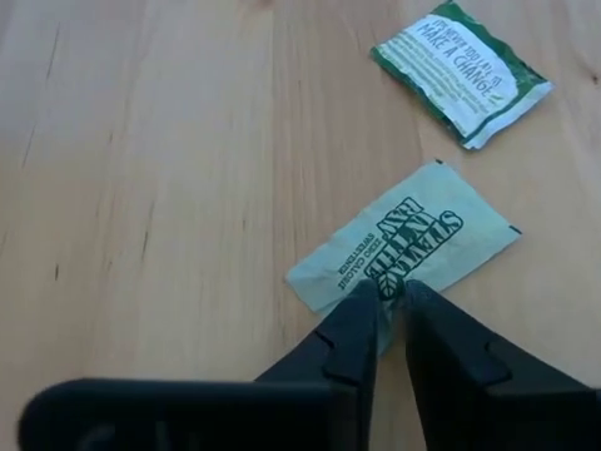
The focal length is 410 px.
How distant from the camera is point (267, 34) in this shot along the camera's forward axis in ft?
0.48

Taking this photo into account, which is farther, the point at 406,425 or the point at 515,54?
the point at 515,54

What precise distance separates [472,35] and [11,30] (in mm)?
162

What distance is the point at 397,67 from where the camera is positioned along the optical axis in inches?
5.23

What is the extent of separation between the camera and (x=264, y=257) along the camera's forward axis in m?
0.12

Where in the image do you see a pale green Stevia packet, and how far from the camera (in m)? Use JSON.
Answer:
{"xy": [405, 238], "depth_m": 0.113}

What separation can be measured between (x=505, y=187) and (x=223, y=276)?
0.09 metres

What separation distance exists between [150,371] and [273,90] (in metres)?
0.09

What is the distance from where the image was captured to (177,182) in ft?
0.41

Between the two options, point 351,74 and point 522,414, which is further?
point 351,74

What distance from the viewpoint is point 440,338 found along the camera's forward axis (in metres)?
0.07

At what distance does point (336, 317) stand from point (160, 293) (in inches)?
2.17

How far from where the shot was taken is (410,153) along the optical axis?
0.12 metres

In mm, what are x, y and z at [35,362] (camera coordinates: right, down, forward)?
(-67, 35, 109)

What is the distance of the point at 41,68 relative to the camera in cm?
14.6

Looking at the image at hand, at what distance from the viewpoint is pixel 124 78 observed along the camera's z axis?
0.466 ft

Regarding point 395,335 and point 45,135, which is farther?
point 45,135

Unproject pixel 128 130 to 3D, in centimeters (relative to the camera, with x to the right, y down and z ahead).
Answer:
(-5.4, -3.0, 13.4)
